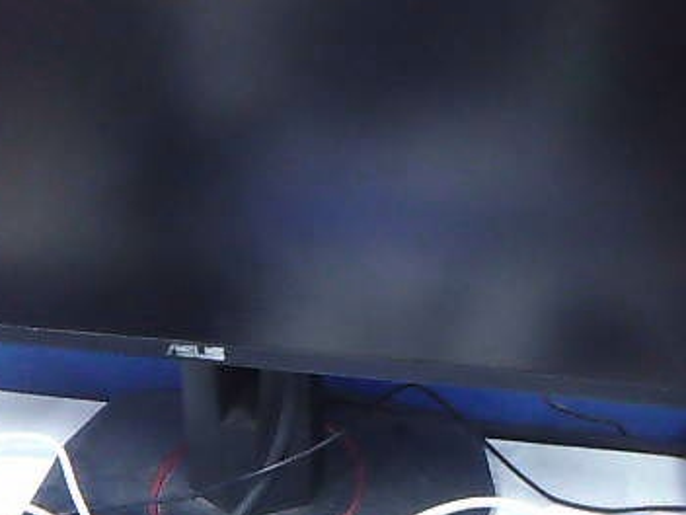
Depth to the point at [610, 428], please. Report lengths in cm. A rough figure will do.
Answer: 56 centimeters.
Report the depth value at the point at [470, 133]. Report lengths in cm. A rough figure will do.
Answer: 35 centimeters.
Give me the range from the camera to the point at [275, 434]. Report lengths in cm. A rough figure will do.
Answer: 49 centimeters.
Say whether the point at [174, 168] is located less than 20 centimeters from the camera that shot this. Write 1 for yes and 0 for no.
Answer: 0
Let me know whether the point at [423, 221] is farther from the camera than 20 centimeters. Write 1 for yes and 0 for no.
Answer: 1
